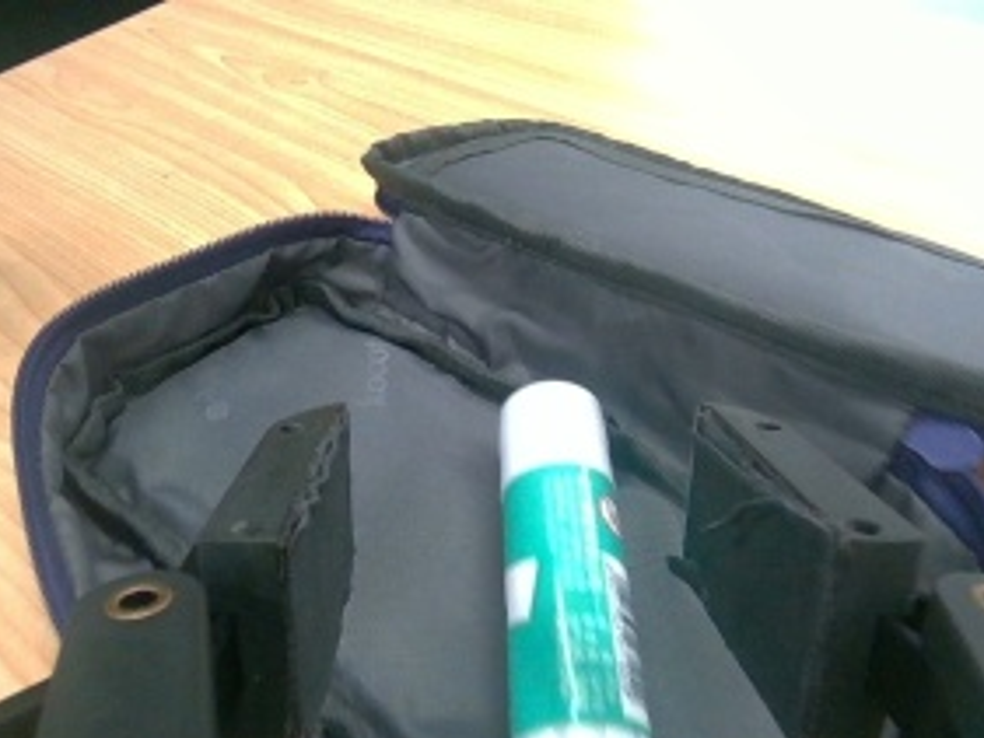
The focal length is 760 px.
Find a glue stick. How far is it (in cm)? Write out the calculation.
Pixel: (569, 592)
Endpoints: (508, 613), (627, 609)
Size in the image = √((627 − 508)² + (613 − 609)²) = 119 px
Physical size ≈ 2.3 cm
Depth = focal length × physical size / size in the image = 760 × 2.3 / 119 = 14.7 cm
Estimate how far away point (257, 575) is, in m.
0.070
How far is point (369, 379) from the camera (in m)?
0.220
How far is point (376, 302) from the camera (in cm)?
24.0
